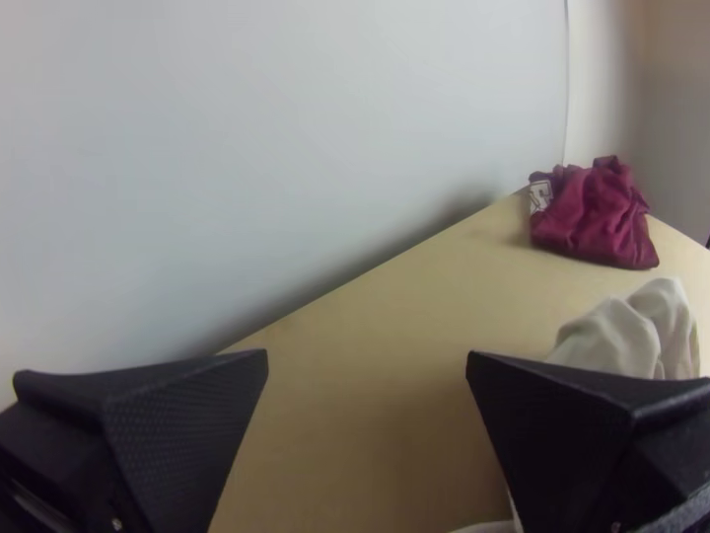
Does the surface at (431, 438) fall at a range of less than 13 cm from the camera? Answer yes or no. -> No.
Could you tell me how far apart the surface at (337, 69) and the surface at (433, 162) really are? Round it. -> About 26 cm.
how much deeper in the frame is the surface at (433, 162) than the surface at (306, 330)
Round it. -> About 19 cm.
